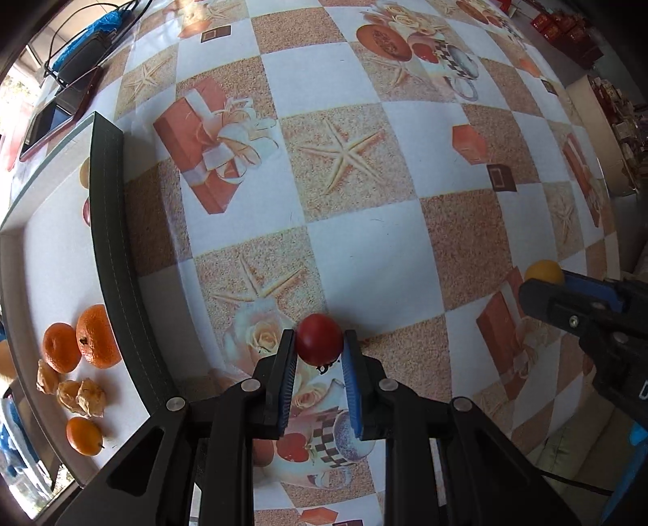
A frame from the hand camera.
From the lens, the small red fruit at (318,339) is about 10 cm away.
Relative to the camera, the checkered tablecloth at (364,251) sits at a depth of 12 cm.
